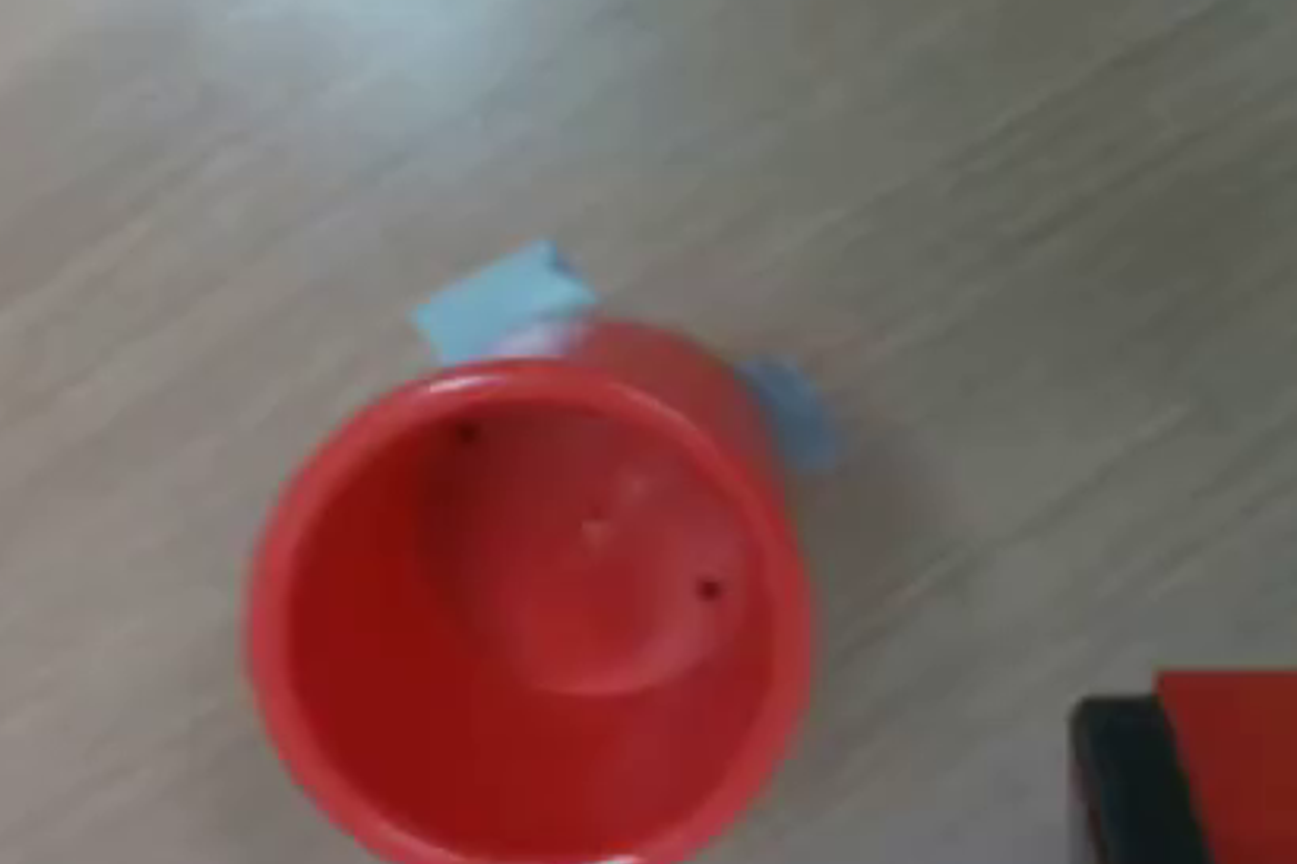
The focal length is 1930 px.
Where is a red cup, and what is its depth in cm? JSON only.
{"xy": [533, 593], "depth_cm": 40.0}
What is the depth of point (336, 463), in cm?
32.6
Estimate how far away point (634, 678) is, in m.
0.401
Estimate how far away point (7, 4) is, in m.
0.386
